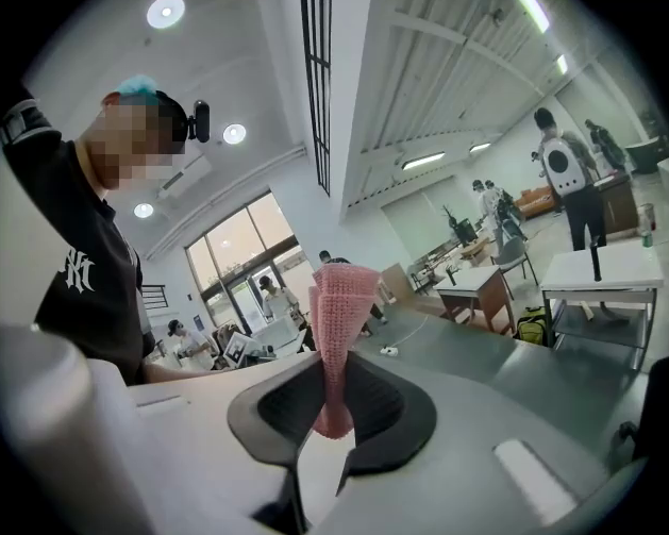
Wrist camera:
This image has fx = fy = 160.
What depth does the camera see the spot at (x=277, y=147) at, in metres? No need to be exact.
It's 4.03 m away.

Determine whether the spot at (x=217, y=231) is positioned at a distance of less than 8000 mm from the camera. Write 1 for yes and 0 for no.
1

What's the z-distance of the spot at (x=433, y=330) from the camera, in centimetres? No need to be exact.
168 cm, roughly.

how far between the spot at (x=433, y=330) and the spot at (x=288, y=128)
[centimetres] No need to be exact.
roughly 516 cm

